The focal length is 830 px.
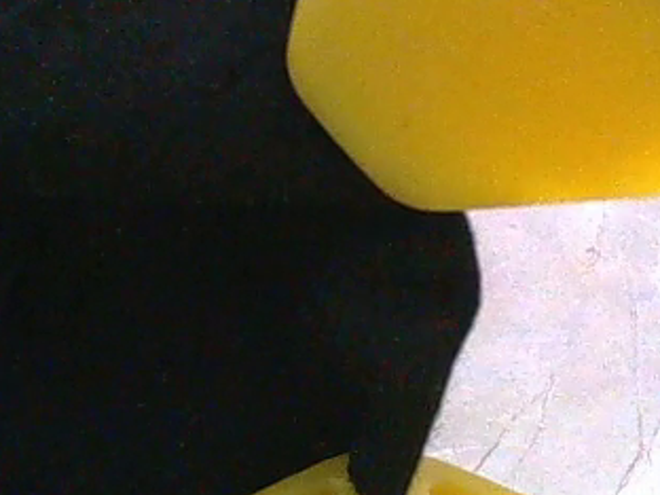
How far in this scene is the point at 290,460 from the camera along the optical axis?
0.130 meters

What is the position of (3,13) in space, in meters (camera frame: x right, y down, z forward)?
(-0.057, -0.041, 0.145)

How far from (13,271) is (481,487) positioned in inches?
3.18

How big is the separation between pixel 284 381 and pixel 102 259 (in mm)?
35

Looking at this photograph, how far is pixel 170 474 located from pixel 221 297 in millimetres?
28

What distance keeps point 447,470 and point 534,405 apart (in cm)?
8.5

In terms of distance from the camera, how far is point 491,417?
161 mm

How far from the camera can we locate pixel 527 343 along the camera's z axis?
0.171 meters

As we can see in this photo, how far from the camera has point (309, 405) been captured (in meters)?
0.134

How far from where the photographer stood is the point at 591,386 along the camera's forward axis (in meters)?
0.173

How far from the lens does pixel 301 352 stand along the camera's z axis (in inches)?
5.36

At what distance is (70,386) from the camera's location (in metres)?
0.128

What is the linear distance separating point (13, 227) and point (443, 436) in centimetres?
8.3

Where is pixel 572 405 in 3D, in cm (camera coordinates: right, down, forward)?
(5.0, 3.2, 17.0)

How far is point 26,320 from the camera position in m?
0.129

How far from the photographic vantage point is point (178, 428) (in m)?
0.130

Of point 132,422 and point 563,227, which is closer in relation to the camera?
point 132,422

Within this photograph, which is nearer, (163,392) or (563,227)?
(163,392)

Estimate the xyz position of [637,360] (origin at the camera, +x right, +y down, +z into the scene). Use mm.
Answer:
(68, 25, 181)

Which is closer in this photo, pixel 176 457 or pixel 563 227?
pixel 176 457
